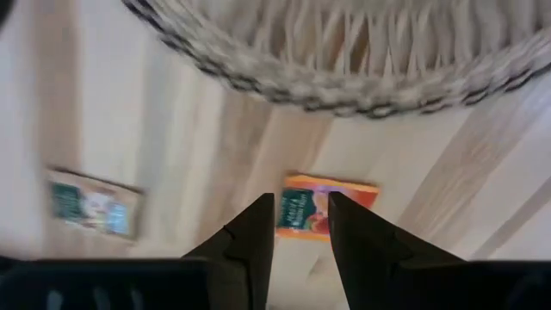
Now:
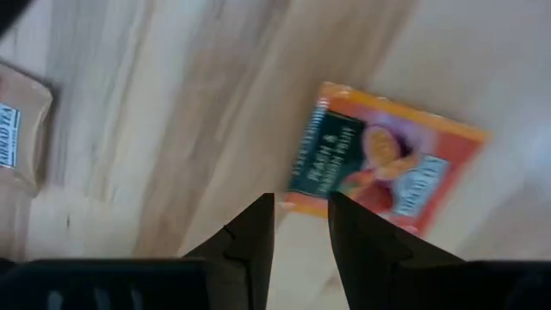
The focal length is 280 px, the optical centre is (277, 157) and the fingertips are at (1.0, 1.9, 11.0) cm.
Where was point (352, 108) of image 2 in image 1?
[304, 184]
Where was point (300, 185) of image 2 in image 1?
[283, 223]
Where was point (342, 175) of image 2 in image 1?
[305, 217]
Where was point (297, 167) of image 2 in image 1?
[280, 215]
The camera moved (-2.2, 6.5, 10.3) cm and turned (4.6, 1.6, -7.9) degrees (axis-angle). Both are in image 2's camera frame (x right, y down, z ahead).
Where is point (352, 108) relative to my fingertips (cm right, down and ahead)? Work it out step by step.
Same point in image 1: (304, 184)
Lens distortion: small
With the camera's turn undone = (304, 184) rotated by (-4.6, -1.6, 7.9) degrees = (291, 210)
Parallax in y = 210 - 108 = 102 px
Pixels from centre = 210 - 157 = 53 px
Depth = (focal length × move down - pixels from centre × move ahead) / parallax = (280 × 6.5 - 53 × 10.3) / 102 = (1820 - 545.9) / 102 = 1274.1 / 102 = 12.5 cm
Right of the camera = (x - centre x) × depth / focal length = (352 - 277) × 12.5 / 280 = 3.3 cm
Down from the camera = (y - centre y) × depth / focal length = (108 - 157) × 12.5 / 280 = -2.2 cm
Offset = (right, down, depth) - fingertips = (3.3, -2.2, 12.5) - (1.0, 1.9, 11.0) = (2.3, -4.1, 1.5) cm
Between the fingers? no
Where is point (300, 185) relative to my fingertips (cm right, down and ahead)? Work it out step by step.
Same point in image 1: (283, 223)
Lens distortion: small
With the camera's turn undone = (283, 223) rotated by (-4.6, -1.6, 7.9) degrees = (264, 247)
Parallax in y = 247 - 185 = 62 px
Pixels from centre = 247 - 157 = 90 px
Depth = (focal length × move down - pixels from centre × move ahead) / parallax = (280 × 6.5 - 90 × 10.3) / 62 = (1820 - 927) / 62 = 893 / 62 = 14.4 cm
Right of the camera = (x - centre x) × depth / focal length = (300 - 277) × 14.4 / 280 = 1.2 cm
Down from the camera = (y - centre y) × depth / focal length = (185 - 157) × 14.4 / 280 = 1.4 cm
Offset = (right, down, depth) - fingertips = (1.2, 1.4, 14.4) - (1.0, 1.9, 11.0) = (0.2, -0.5, 3.4) cm
Between the fingers? no
